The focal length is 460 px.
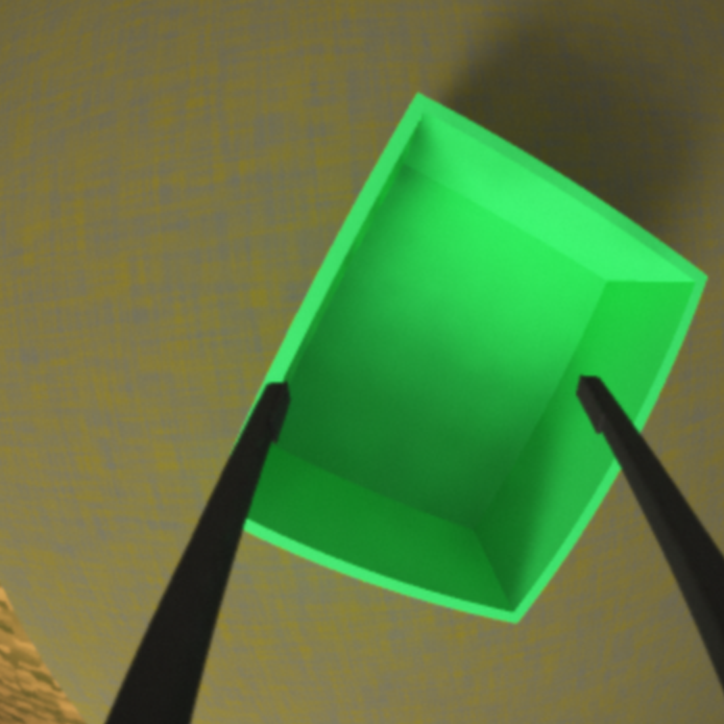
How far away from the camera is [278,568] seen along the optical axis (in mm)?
277

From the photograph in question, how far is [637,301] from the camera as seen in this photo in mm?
203

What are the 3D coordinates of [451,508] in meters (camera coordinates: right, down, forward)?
(0.052, 0.089, 0.266)

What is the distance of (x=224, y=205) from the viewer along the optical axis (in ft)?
0.774

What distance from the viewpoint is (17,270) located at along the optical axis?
0.242 meters

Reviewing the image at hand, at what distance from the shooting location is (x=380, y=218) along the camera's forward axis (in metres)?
0.235

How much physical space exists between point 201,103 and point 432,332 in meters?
0.188

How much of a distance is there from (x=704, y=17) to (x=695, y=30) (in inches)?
0.84

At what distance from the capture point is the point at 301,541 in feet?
0.596

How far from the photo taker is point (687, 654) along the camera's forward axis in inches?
12.25

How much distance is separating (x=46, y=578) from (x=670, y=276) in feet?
1.519

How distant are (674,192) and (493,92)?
0.455 feet

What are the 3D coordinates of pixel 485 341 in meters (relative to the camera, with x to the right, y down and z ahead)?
(0.068, -0.011, 0.247)

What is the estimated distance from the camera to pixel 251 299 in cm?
24.5

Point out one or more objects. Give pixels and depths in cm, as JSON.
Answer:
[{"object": "bin", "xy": [464, 370], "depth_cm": 25.0}]
